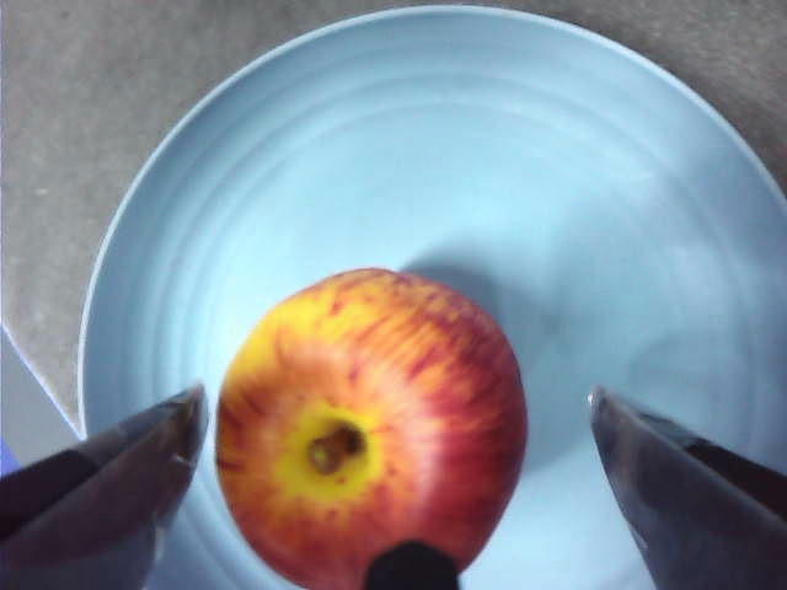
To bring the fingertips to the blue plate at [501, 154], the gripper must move 2.8 centimeters right, 5.2 centimeters up and 4.7 centimeters forward.
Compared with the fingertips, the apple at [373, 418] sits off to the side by 0.6 centimeters left.
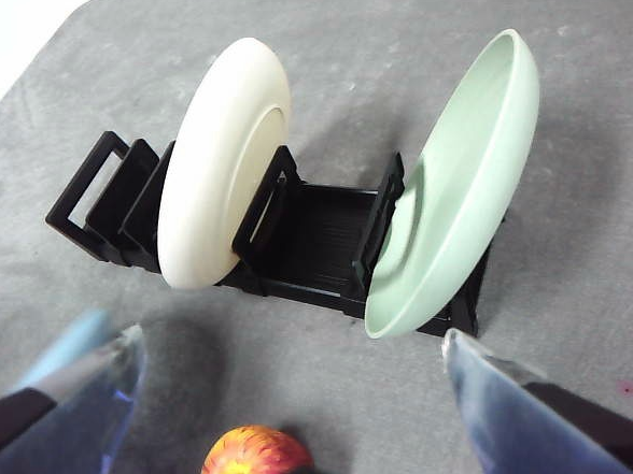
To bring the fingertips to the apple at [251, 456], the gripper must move 2.8 centimeters left, 15.2 centimeters down and 11.6 centimeters forward.
